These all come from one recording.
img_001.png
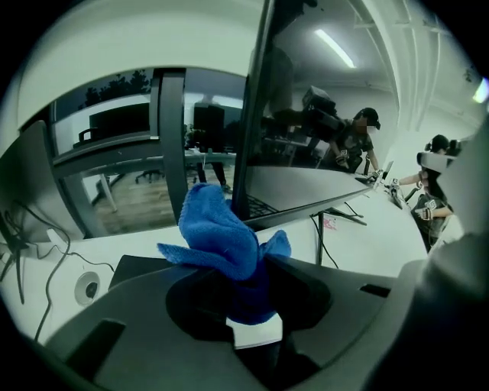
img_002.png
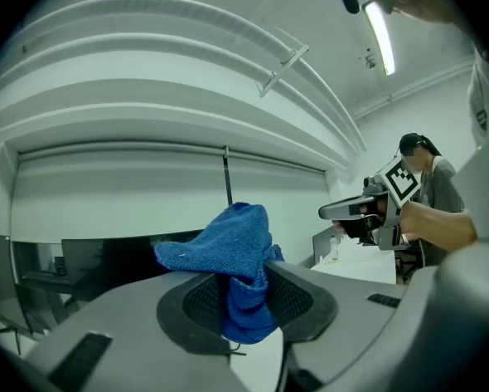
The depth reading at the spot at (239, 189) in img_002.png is 99 cm.
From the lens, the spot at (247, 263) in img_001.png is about 8 cm away.
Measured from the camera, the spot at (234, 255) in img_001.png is 8 cm away.
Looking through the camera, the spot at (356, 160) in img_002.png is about 209 cm away.
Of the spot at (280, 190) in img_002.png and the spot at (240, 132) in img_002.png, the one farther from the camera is the spot at (280, 190) in img_002.png.
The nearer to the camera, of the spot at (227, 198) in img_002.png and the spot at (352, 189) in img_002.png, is the spot at (227, 198) in img_002.png.
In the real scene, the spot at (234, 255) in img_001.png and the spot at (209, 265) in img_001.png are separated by 2 cm, point to point.
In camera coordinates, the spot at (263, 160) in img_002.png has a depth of 118 cm.
